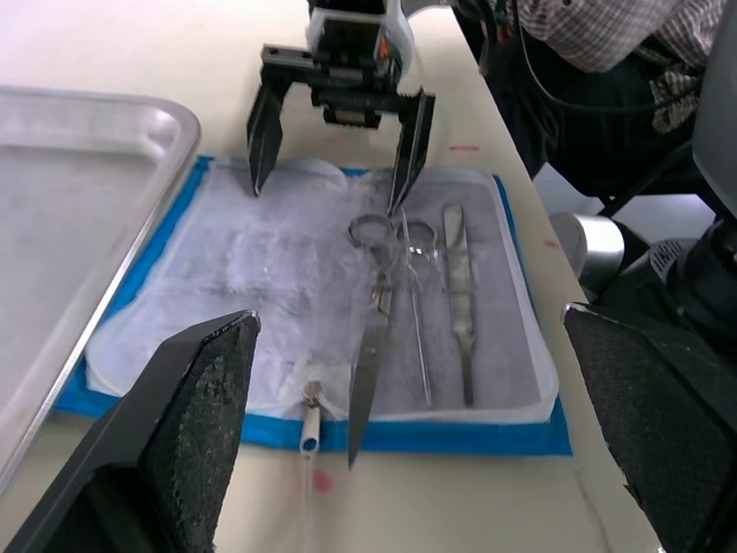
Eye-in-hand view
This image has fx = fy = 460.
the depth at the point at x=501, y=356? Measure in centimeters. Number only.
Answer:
18.5
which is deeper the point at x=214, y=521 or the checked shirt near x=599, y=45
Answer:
checked shirt near x=599, y=45
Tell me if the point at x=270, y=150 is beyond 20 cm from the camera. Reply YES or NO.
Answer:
YES
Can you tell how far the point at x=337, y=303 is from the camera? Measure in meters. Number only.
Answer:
0.203
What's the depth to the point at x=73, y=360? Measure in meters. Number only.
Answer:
0.170
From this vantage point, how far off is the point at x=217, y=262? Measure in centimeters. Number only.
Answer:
21.7
